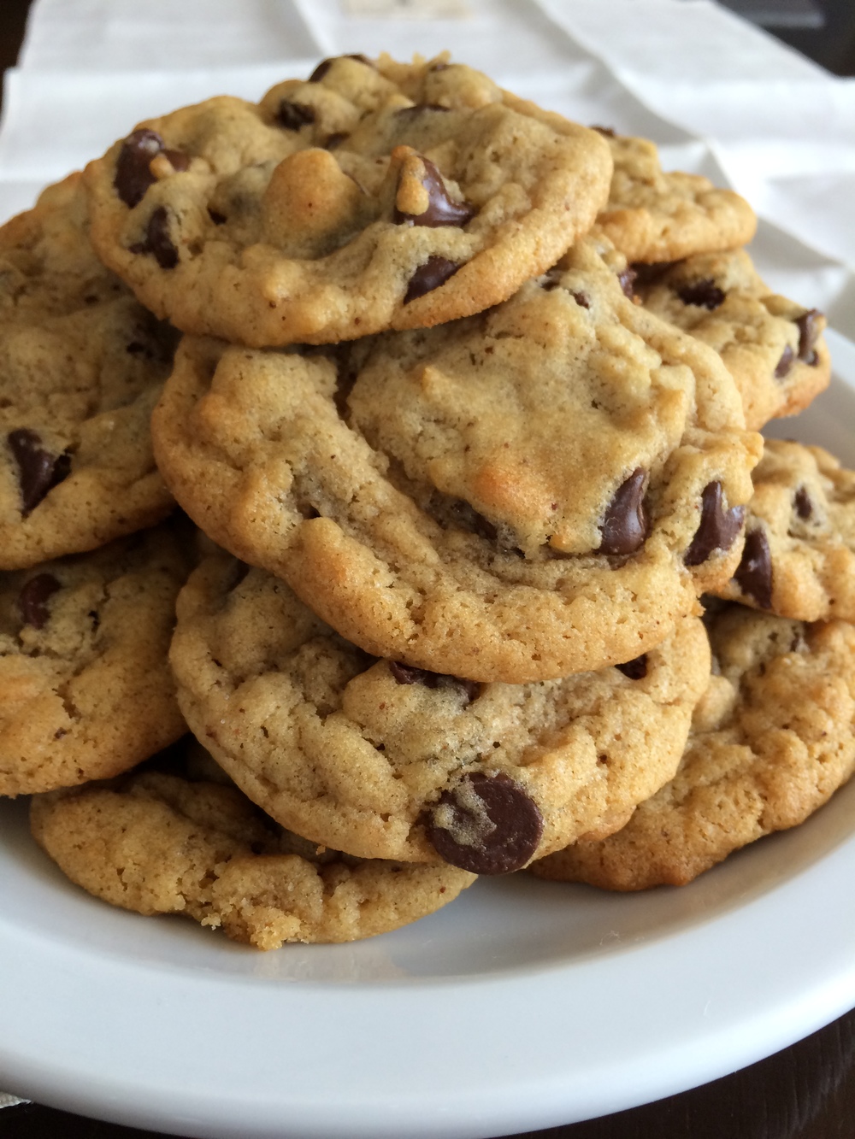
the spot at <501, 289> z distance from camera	18.1 centimetres.
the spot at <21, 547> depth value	18.9 centimetres.
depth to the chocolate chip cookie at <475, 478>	17.5 centimetres.
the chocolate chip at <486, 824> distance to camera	16.8 centimetres.
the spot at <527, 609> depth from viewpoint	16.9 centimetres.
